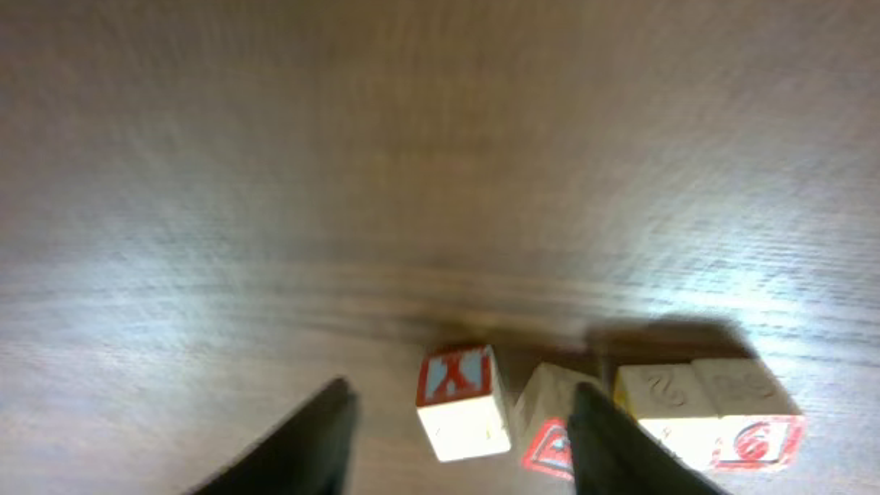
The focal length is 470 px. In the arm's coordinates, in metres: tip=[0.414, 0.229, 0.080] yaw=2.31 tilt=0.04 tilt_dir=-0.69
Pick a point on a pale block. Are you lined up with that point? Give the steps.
Pale block: at (660, 394)
Spot straight below the gripper: (470, 229)
Error right in the image ~ 0.074 m
Error up in the image ~ -0.061 m
Image right, in the arm's axes = (cos(yaw), sin(yaw)) = (cos(2.31), sin(2.31)) = (-0.674, 0.739)
Image up, in the arm's axes = (-sin(yaw), cos(yaw)) = (-0.739, -0.674)
Move = error right * image right + error up * image up = 0.074 * (-0.674, 0.739) + (-0.061) * (-0.739, -0.674) = (-0.005, 0.096) m
Target = tip + move = (0.414, 0.229) + (-0.005, 0.096) = (0.409, 0.325) m
Length of the move = sqrt((-0.005)**2 + 0.096**2) = 0.096 m
Lined up (within 0.02 m)? 0.096 >= 0.02, so no
